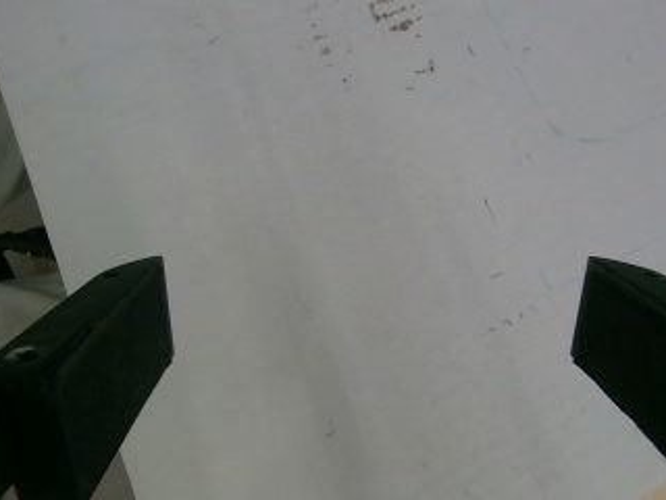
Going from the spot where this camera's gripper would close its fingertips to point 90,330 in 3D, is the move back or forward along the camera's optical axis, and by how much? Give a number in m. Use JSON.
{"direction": "back", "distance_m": 0.044}

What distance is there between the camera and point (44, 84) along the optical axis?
0.256 m

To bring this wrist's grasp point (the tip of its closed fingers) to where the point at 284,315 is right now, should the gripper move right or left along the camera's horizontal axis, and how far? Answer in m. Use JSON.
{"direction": "left", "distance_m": 0.035}

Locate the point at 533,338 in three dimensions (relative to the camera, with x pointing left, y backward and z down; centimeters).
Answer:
(-11.6, -26.2, 5.1)

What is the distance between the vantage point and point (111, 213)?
247 mm

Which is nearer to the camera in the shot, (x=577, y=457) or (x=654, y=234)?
(x=577, y=457)

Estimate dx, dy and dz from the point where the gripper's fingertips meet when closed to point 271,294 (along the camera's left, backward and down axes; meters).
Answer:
(0.042, -0.136, 0.018)

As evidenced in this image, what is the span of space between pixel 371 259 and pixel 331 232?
2.7 cm

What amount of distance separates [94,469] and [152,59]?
0.844ft

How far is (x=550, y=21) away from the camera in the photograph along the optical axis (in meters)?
0.306

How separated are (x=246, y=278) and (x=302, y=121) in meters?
0.099

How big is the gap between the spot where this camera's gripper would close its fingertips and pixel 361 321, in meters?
0.143

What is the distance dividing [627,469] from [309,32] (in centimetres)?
31.7

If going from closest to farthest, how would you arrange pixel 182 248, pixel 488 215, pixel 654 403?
pixel 654 403 < pixel 182 248 < pixel 488 215

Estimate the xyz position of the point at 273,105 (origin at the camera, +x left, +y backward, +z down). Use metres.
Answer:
(0.035, -0.269, -0.086)

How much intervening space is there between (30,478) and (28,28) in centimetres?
29.1

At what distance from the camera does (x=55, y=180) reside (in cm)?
24.7

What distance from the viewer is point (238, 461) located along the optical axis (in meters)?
0.231

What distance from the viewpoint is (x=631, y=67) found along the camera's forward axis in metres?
0.307

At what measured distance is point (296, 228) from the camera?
0.844 ft

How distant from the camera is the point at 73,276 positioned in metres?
0.238

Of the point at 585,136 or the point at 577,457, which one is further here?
the point at 585,136

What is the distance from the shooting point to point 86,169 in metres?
0.250

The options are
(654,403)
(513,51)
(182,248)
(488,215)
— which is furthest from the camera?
(513,51)

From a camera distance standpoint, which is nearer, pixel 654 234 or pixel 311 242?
pixel 311 242

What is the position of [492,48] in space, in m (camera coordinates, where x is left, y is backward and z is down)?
(-0.104, -0.296, -0.132)

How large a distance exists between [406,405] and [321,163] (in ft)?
0.474
